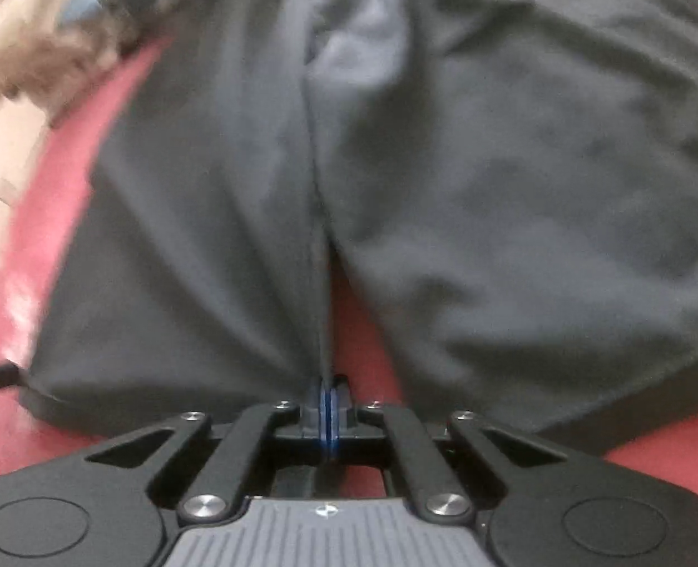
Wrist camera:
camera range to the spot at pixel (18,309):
0.329 metres
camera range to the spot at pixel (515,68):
0.183 metres
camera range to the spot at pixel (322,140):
0.194 metres
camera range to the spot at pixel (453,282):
0.153 metres
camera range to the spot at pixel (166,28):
0.441 metres
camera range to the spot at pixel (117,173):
0.281 metres
